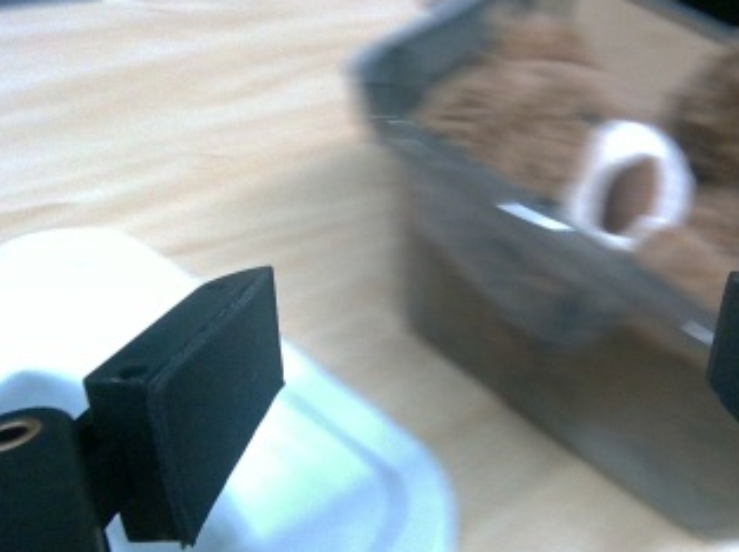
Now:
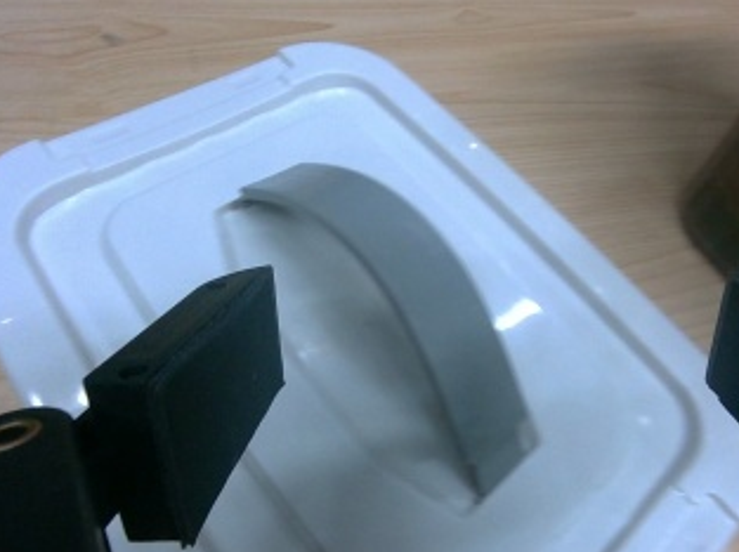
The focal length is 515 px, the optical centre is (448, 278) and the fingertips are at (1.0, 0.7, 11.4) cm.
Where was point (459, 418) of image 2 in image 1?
out of view
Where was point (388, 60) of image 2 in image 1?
[117, 226]
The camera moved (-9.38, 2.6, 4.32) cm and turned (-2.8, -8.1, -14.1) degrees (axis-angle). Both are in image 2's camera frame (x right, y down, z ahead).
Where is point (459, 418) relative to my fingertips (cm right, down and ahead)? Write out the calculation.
In image 1: out of view, so can't triangulate
Estimated depth ≈ 13.4 cm
Right of the camera = (x - centre x) × depth / focal length = (459 - 448) × 13.4 / 515 = 0.3 cm
Down from the camera = (y - centre y) × depth / focal length = (418 - 278) × 13.4 / 515 = 3.6 cm
Offset = (right, down, depth) - fingertips = (0.3, 3.6, 13.4) - (1.0, 0.7, 11.4) = (-0.7, 2.9, 2.0) cm
Between the fingers? no
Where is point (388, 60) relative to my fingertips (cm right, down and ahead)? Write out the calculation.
In image 1: (117, 226)
Lens distortion: small
Corrected for the turn = (117, 226) rotated by (2.8, 8.1, 14.1) degrees = (232, 140)
Disparity in x = 232 - 388 = -156 px
Pixels from centre = 232 - 448 = -216 px
Depth = (focal length × move right - pixels from centre × move ahead) / disparity = (515 × (-9.38) - (-216) × 4.32) / (-156) = (-4830.7 - (-933.12)) / (-156) = -3897.58 / (-156) = 25.0 cm
Right of the camera = (x - centre x) × depth / focal length = (388 - 448) × 25.0 / 515 = -2.9 cm
Down from the camera = (y - centre y) × depth / focal length = (60 - 278) × 25.0 / 515 = -10.6 cm
Offset = (right, down, depth) - fingertips = (-2.9, -10.6, 25.0) - (1.0, 0.7, 11.4) = (-3.9, -11.3, 13.6) cm
Between the fingers? no
